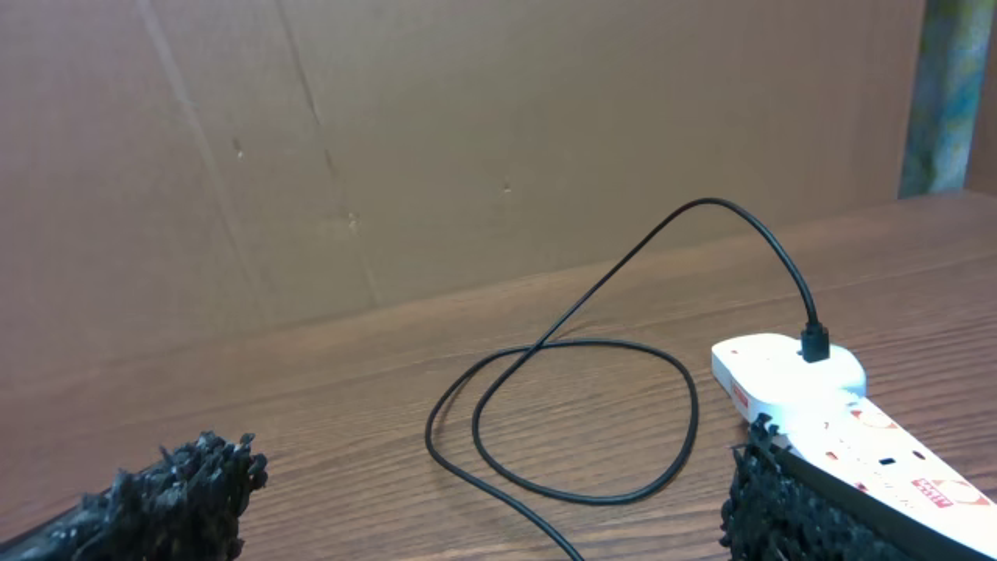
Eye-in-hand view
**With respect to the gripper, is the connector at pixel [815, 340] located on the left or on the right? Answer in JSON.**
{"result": "right"}

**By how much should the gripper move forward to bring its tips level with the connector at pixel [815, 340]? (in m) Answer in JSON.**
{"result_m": 0.181}

